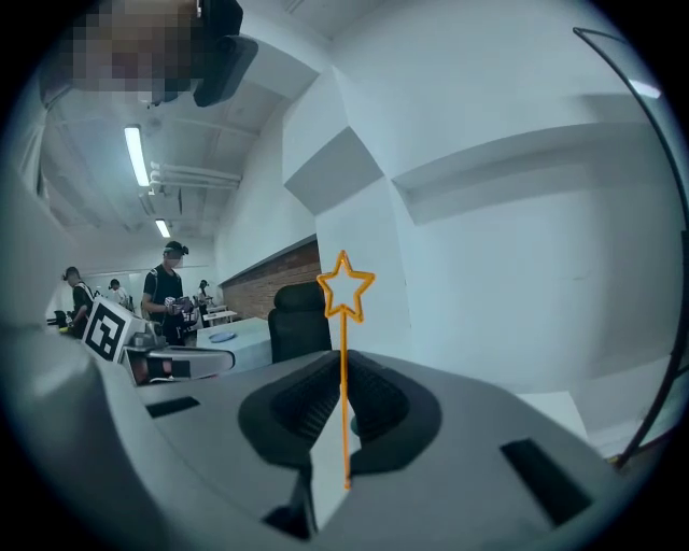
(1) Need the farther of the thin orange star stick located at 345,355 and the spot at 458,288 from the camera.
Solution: the spot at 458,288
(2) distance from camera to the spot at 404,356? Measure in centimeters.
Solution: 50.2 cm
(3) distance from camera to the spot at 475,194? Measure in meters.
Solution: 0.456 m
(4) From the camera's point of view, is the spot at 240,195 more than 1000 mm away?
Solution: yes
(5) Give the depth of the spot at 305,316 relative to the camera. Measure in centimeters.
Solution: 95.0 cm
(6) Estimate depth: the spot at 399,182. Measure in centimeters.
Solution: 54.3 cm
